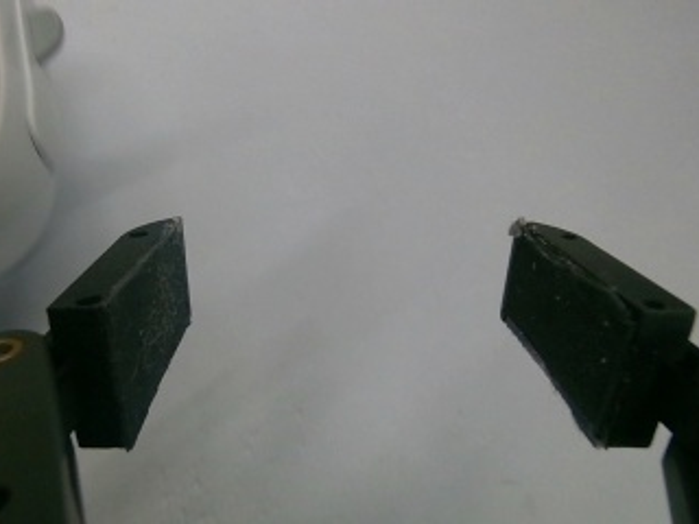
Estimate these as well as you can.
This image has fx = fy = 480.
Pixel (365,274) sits 18 centimetres from the camera.
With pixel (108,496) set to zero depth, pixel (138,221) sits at 4 centimetres.
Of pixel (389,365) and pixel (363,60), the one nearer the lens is pixel (389,365).
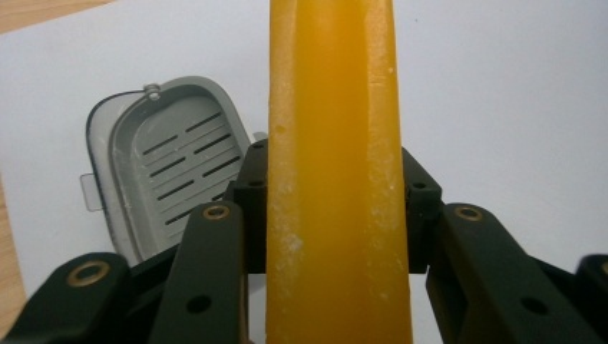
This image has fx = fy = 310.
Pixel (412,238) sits 8 centimetres from the camera.
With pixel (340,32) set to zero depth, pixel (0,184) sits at 14 centimetres.
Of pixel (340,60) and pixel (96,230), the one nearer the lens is pixel (340,60).
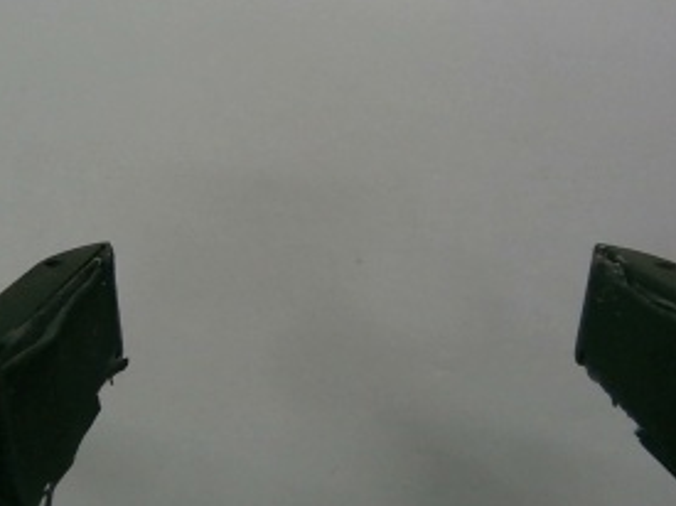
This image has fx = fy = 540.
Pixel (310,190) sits 18 centimetres from the camera.
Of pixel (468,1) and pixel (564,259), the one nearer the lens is pixel (564,259).
